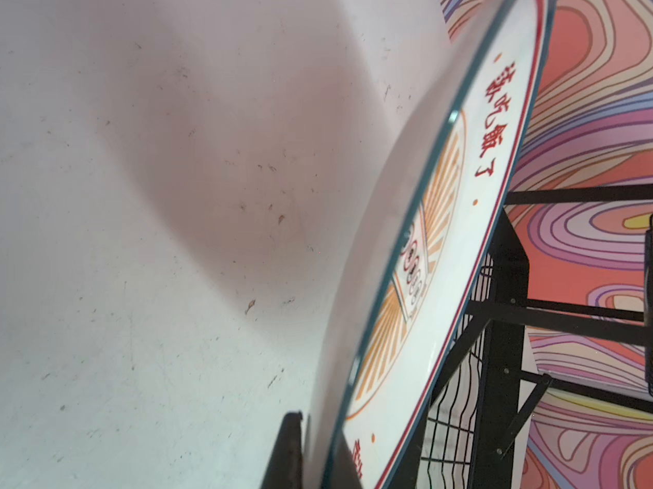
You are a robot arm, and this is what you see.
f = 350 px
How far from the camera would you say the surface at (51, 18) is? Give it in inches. 5.9in.
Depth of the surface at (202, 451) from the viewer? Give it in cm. 20.9cm.
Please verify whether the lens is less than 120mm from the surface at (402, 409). Nope.
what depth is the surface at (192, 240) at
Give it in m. 0.204m.
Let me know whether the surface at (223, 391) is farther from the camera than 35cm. Nope.
